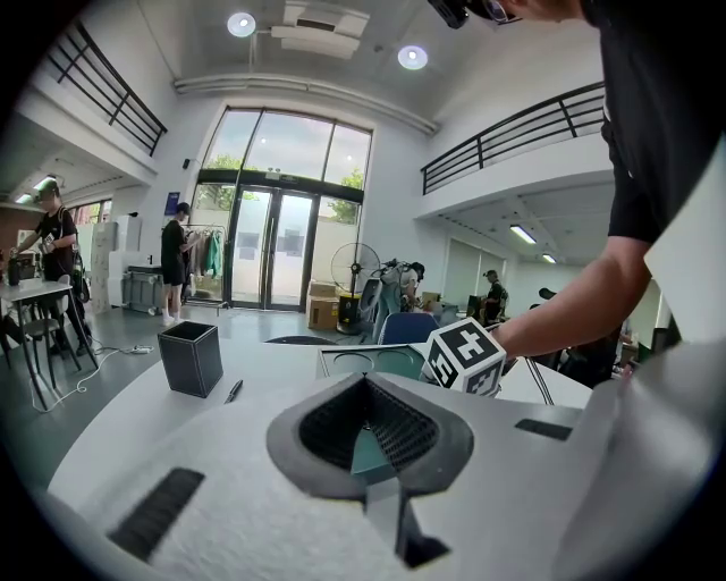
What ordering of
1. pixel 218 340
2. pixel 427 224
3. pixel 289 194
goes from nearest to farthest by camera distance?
pixel 218 340 < pixel 289 194 < pixel 427 224

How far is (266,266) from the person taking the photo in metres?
3.137

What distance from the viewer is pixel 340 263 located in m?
3.419

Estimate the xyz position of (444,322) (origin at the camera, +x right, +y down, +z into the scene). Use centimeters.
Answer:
(199.8, 85.5, 398.2)

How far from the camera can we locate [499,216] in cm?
295.4

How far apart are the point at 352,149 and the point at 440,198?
233.0 centimetres

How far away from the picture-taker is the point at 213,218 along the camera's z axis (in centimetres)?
260.5

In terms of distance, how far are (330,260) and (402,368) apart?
341.7cm

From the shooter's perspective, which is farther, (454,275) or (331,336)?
(454,275)

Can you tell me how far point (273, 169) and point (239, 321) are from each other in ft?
9.917

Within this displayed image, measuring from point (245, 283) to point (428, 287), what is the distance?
4.193 meters

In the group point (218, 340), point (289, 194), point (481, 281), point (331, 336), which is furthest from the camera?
point (481, 281)

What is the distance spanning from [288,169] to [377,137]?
85.36 inches

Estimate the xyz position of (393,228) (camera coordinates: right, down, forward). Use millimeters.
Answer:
(665, -1346, 3707)

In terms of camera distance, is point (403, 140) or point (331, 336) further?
point (403, 140)

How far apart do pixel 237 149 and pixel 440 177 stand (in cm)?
440.2

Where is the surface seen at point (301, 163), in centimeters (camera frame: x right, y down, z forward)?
(-131.2, -263.0, 303.8)

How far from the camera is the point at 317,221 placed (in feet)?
10.979

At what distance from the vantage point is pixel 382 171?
3.426 meters

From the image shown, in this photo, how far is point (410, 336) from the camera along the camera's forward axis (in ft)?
2.767

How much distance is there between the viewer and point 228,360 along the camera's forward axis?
1.158ft

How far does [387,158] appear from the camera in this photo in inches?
133.97
